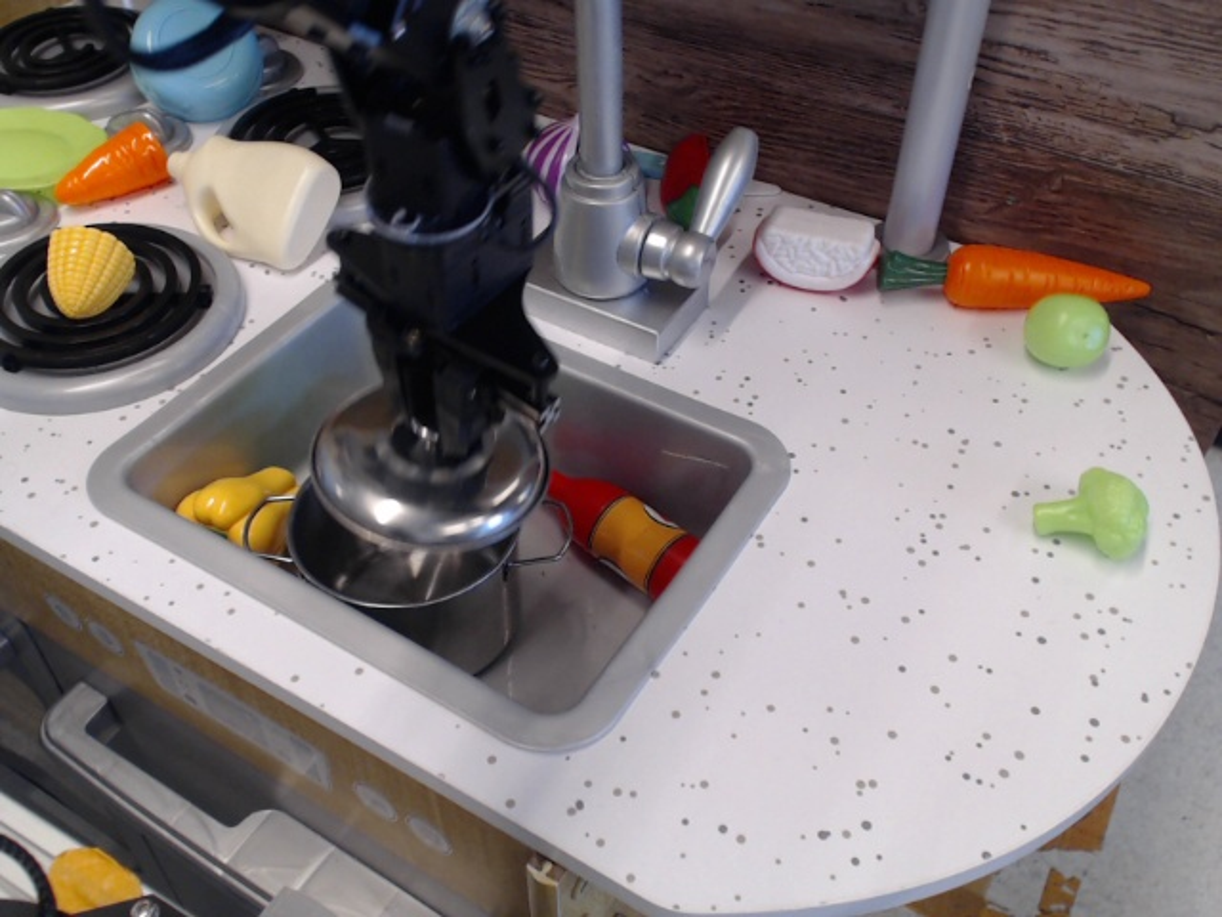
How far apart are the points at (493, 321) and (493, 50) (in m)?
0.101
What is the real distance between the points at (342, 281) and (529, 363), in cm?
9.1
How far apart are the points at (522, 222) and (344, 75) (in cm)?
8.0
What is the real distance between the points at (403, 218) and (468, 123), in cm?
4.8
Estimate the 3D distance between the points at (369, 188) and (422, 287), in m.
0.036
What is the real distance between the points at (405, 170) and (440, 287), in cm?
4.3
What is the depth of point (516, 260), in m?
0.397
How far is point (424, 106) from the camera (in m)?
0.333
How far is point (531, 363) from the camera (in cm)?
38.1
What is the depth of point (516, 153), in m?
0.355
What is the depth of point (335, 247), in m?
0.409
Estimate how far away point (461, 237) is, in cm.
35.3
